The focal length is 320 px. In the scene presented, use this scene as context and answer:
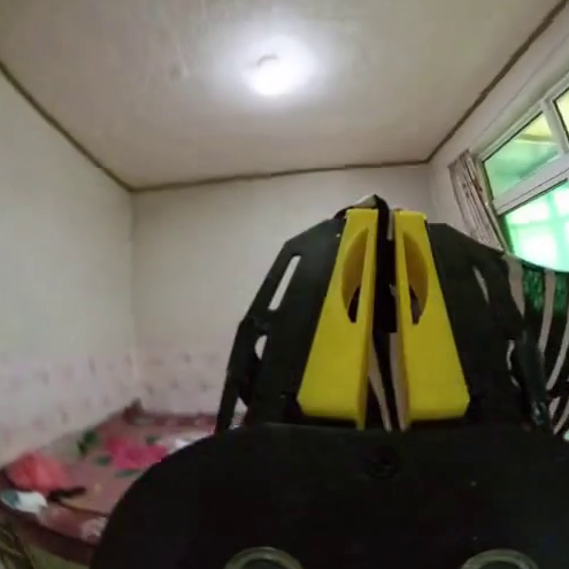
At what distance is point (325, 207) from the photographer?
3.04m

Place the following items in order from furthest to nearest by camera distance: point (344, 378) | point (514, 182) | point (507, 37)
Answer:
1. point (514, 182)
2. point (507, 37)
3. point (344, 378)

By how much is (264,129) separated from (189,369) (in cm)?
223.5

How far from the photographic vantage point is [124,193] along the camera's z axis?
10.286 ft

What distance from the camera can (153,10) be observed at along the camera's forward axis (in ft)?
3.88

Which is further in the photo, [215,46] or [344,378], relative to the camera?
[215,46]

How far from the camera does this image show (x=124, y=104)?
6.141 feet

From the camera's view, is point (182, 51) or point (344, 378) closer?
point (344, 378)

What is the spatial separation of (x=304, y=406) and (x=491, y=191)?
283.9cm

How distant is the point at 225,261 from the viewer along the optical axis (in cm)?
310.3

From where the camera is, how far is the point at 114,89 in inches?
67.58

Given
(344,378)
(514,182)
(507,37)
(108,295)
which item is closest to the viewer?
(344,378)

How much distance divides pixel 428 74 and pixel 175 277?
2799 mm

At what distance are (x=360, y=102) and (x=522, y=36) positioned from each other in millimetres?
1249

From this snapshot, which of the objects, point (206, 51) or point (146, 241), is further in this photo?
point (146, 241)

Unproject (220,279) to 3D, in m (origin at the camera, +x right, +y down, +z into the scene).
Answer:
(-0.605, -0.032, 3.097)

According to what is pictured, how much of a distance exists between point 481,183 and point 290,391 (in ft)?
9.13

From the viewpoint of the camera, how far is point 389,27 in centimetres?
131.3

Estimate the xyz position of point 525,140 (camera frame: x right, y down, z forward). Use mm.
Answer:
(1789, -1047, 1789)

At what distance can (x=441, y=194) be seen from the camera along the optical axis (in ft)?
9.15

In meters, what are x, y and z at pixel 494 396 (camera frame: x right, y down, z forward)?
(0.043, 0.027, 0.059)

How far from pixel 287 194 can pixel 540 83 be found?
2.40 m

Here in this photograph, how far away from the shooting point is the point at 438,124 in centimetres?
233.2
